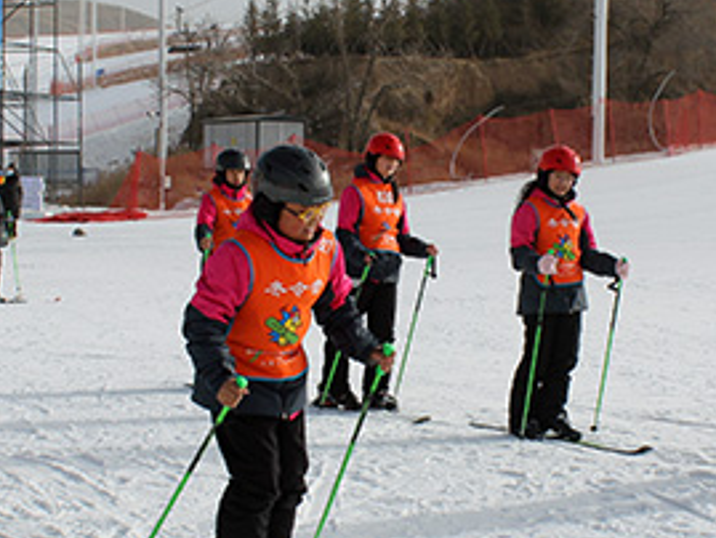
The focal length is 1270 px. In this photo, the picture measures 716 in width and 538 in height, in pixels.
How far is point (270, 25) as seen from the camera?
59.0 m

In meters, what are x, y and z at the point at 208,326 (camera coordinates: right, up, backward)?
(-0.50, -0.19, -4.29)

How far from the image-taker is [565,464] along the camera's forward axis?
669cm

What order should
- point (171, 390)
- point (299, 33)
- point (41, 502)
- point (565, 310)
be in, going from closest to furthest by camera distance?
1. point (41, 502)
2. point (565, 310)
3. point (171, 390)
4. point (299, 33)

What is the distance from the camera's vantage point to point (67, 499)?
5.98m

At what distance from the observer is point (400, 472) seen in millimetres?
6517

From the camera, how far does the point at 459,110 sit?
54.3 metres

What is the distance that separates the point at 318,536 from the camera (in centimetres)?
520

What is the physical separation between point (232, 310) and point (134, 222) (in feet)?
82.5

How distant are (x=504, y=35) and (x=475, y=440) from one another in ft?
177

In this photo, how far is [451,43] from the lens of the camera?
58742mm

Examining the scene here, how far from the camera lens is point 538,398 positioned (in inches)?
292

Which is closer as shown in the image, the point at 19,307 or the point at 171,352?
the point at 171,352

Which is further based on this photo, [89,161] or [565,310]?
[89,161]

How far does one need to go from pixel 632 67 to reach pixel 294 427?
170ft

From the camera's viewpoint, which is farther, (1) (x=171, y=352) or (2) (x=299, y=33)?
(2) (x=299, y=33)

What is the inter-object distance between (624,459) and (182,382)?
370cm

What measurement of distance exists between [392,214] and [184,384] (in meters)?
2.11

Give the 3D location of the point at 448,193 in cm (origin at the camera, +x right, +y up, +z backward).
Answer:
(214, 178, -2996)

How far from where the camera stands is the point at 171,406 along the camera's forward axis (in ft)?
27.6

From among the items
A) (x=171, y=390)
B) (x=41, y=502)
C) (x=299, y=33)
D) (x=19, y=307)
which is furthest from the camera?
(x=299, y=33)

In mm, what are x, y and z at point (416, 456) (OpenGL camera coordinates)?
(321, -1028, -6905)

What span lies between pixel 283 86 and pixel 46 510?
50.2m
